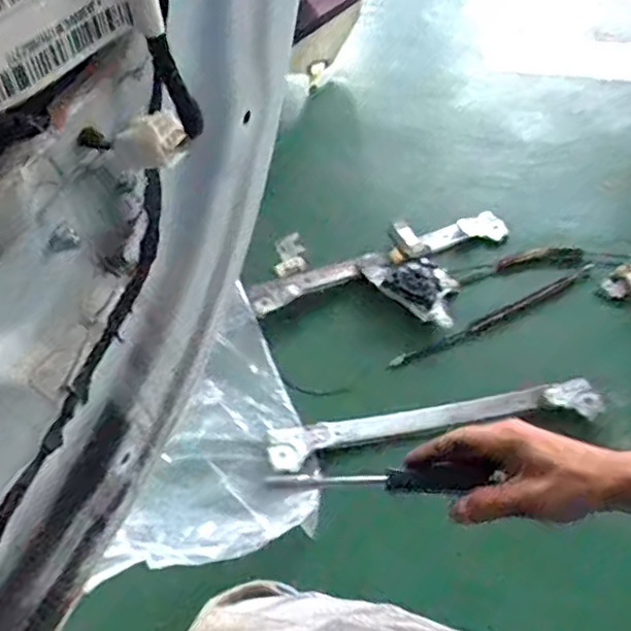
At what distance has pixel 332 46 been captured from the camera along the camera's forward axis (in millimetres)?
1421

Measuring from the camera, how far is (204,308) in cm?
39.9

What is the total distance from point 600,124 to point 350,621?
1088mm

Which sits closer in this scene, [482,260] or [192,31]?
[192,31]

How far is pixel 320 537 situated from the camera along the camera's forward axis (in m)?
0.847

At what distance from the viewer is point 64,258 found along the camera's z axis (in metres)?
0.284

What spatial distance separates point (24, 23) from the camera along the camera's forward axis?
15.1 centimetres

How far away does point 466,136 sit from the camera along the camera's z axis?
136.9 centimetres

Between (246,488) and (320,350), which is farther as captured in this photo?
(320,350)

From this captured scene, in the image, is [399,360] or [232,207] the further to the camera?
[399,360]

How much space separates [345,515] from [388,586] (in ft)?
0.386

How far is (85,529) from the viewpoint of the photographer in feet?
1.158

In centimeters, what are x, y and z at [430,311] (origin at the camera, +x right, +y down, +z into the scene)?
(18.8, -0.6, 105.6)

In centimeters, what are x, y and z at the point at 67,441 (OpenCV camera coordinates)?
(-12.3, 6.3, 32.2)

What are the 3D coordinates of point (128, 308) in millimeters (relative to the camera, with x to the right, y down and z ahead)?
(-97, -3, 336)

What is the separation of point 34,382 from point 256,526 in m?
0.598

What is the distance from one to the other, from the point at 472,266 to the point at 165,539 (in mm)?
673

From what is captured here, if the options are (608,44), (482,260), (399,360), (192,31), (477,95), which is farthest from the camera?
(608,44)

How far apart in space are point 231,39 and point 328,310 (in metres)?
0.750

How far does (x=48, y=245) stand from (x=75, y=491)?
0.139 metres

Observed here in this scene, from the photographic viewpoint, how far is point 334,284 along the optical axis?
41.72 inches

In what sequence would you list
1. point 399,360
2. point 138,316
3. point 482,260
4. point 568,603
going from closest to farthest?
point 138,316 → point 568,603 → point 399,360 → point 482,260

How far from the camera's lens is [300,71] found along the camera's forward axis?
144.1cm
